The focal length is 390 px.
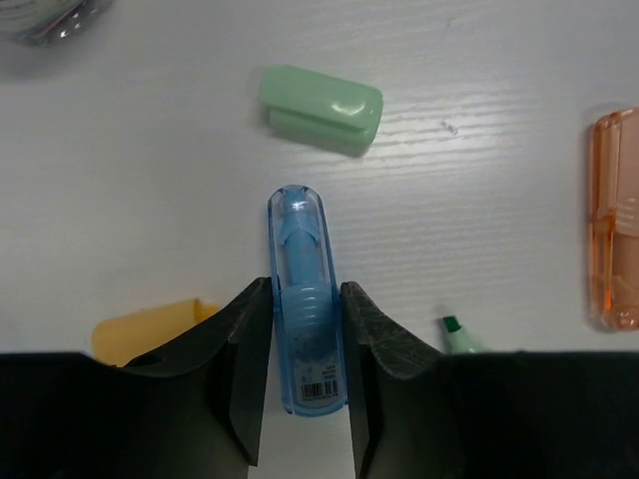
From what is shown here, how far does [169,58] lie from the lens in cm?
15.4

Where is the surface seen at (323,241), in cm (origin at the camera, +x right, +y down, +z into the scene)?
(0.1, -0.1, 14.5)

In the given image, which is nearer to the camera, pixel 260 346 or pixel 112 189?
pixel 260 346

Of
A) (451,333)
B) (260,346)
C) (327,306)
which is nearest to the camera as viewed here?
(260,346)

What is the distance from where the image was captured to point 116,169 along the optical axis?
15.3 centimetres

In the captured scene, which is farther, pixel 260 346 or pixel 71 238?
pixel 71 238

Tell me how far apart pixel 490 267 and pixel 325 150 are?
0.080m

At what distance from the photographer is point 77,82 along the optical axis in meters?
0.153

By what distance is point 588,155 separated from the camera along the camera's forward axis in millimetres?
155

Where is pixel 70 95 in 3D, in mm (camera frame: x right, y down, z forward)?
(-100, -60, 153)

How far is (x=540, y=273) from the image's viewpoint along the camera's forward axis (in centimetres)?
15.5

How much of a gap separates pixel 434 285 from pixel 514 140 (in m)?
0.067

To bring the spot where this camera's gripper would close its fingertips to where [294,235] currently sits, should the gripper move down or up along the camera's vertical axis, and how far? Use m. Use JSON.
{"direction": "up", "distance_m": 0.020}

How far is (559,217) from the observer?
0.509ft

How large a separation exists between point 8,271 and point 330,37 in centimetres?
15.8

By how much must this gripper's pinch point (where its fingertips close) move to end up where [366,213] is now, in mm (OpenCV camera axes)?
(23, -29, 5)

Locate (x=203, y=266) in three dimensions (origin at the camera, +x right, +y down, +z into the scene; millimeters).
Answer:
(-47, 9, 153)

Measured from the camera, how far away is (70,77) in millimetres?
153

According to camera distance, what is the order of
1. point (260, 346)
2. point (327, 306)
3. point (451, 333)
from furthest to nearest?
1. point (451, 333)
2. point (327, 306)
3. point (260, 346)

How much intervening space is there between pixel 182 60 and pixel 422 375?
161mm

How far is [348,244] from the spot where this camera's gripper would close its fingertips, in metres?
0.024

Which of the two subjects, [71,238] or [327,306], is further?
[71,238]

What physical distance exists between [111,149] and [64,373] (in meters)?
0.143

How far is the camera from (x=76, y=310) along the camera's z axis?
0.153 m

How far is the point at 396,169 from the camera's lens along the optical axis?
154 mm

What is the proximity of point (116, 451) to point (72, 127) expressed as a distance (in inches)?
6.36

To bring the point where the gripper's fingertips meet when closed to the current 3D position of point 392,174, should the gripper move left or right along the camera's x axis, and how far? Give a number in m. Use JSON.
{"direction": "right", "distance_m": 0.034}
